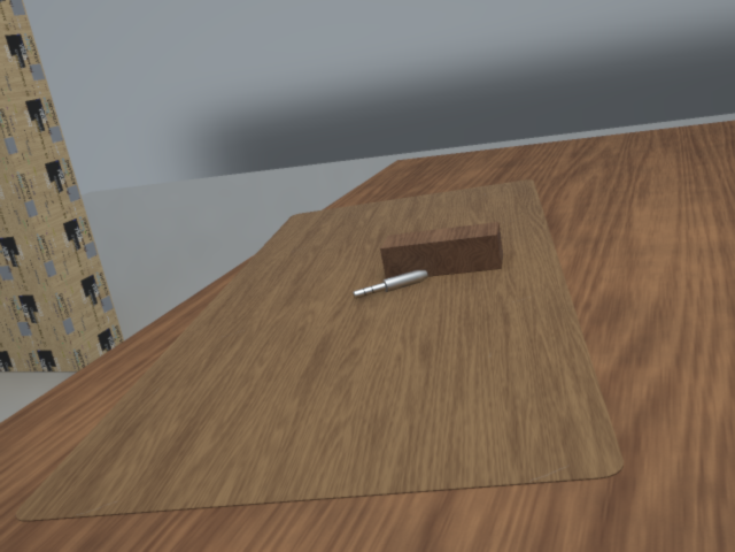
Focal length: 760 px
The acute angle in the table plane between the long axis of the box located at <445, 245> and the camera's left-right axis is 12 deg.
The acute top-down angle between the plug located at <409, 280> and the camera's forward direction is 73 deg.
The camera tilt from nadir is 73 deg.
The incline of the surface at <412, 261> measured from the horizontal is 90 deg.
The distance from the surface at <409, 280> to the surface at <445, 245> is 4cm.
